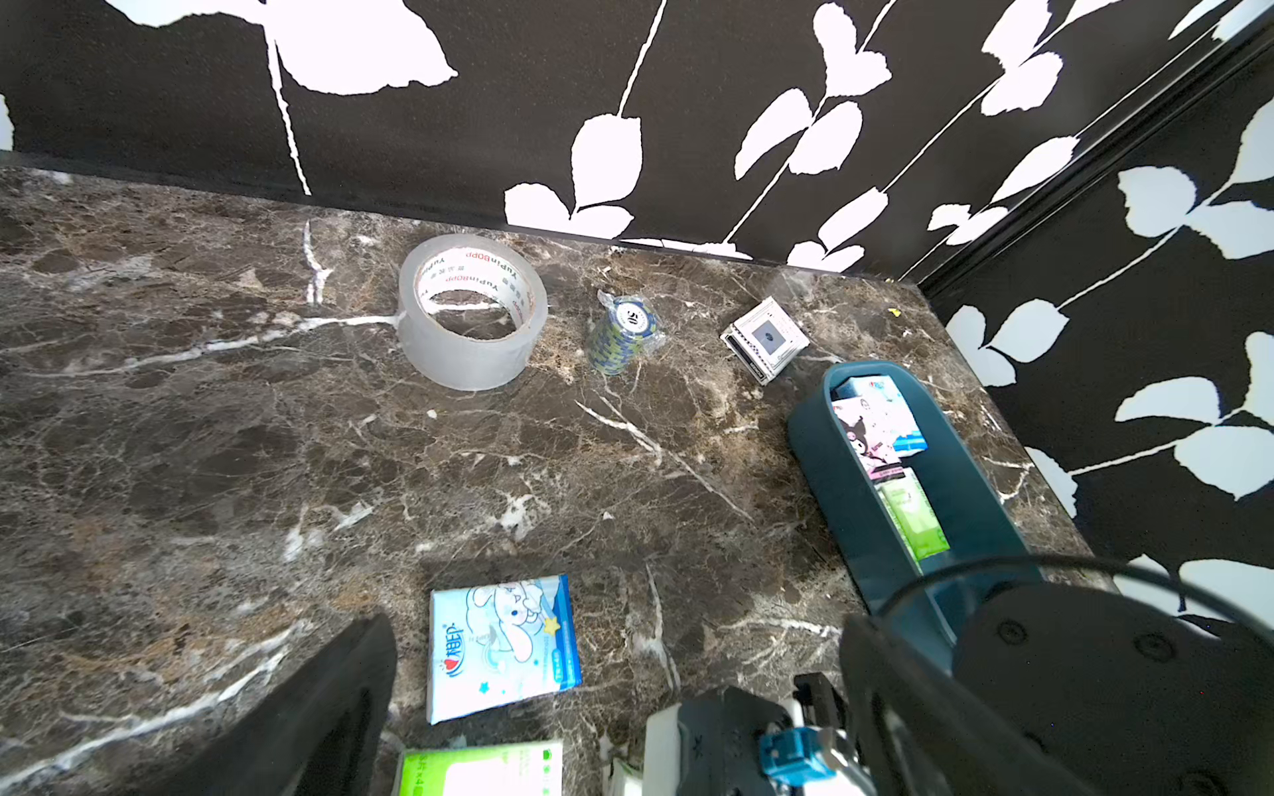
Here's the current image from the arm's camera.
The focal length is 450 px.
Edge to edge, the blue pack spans 7 cm.
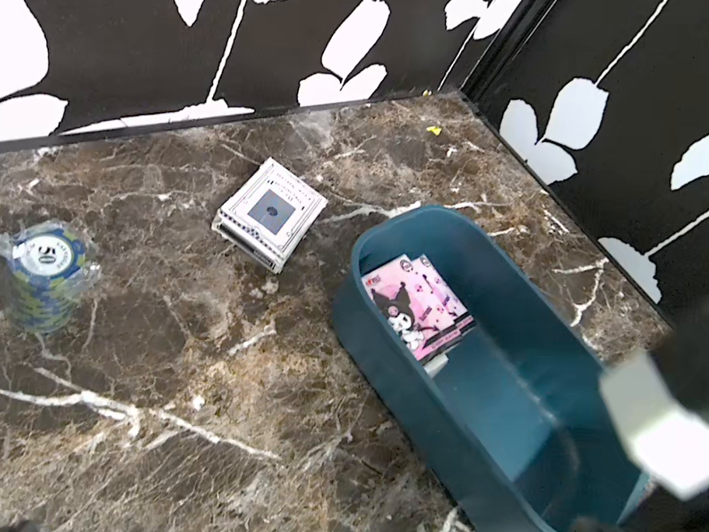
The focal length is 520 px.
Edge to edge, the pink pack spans 7 cm.
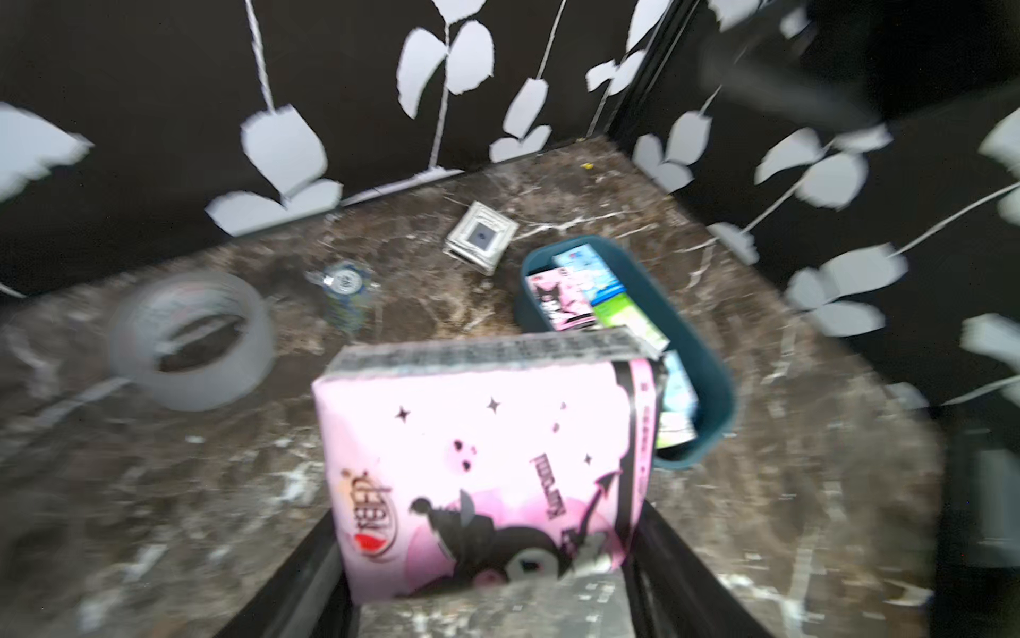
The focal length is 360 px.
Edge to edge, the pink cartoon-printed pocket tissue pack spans 6 cm.
